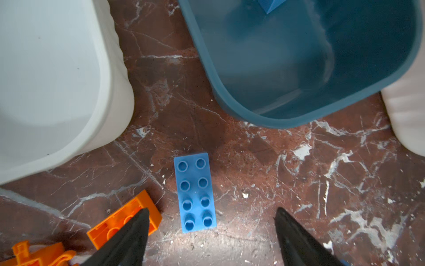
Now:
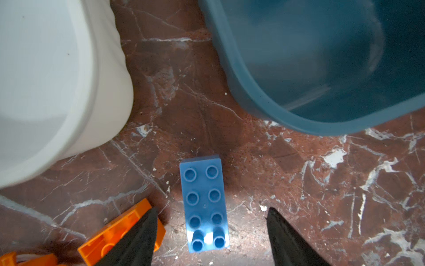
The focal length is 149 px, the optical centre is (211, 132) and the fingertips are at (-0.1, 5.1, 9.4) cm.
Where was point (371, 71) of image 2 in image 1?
[326, 81]
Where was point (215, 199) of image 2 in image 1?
[204, 185]
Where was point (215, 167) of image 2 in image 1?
[203, 160]
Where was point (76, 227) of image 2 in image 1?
[82, 218]
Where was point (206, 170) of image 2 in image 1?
[195, 162]
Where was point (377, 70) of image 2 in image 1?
[330, 80]
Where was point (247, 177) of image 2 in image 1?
[231, 169]
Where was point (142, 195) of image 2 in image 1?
[141, 187]
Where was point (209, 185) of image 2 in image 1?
[198, 174]
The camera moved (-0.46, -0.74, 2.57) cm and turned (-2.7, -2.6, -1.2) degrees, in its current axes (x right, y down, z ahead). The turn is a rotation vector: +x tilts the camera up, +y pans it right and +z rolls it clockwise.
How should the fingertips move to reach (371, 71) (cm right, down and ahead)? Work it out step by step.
Match in image 1: (326, 81)
Lens distortion: small
Corrected for the turn = (326, 81) rotated by (2.7, 2.6, 1.2) degrees = (341, 74)
Parallax in x = 341 - 371 = -30 px
Pixels from centre = 341 - 211 = 130 px
Depth = (focal length · move right - pixels from centre · move ahead) / parallax = (149 · (-0.46) - 130 · 2.57) / (-30) = (-68.54 - 334.1) / (-30) = -402.64 / (-30) = 13.4 cm
Right of the camera ≈ 14.4 cm
Down from the camera ≈ -5.1 cm
Offset = (right, down, depth) - fingertips = (14.4, -5.1, 13.4) - (-0.1, 5.1, 9.4) = (14.5, -10.2, 4.0) cm
If I closed now, would that point be between the fingertips? no
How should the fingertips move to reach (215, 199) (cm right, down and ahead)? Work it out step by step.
Match in image 1: (204, 185)
Lens distortion: small
Corrected for the turn = (204, 185) rotated by (2.7, 2.6, 1.2) degrees = (210, 177)
Parallax in y = 177 - 199 = -22 px
Pixels from centre = 177 - 132 = 45 px
Depth = (focal length · move down - pixels from centre · move ahead) / parallax = (149 · (-0.74) - 45 · 2.57) / (-22) = (-110.26 - 115.65) / (-22) = -225.91 / (-22) = 10.3 cm
Right of the camera ≈ 0.3 cm
Down from the camera ≈ 4.3 cm
Offset = (right, down, depth) - fingertips = (0.3, 4.3, 10.3) - (-0.1, 5.1, 9.4) = (0.4, -0.8, 0.9) cm
If I closed now, would that point be between the fingertips? maybe
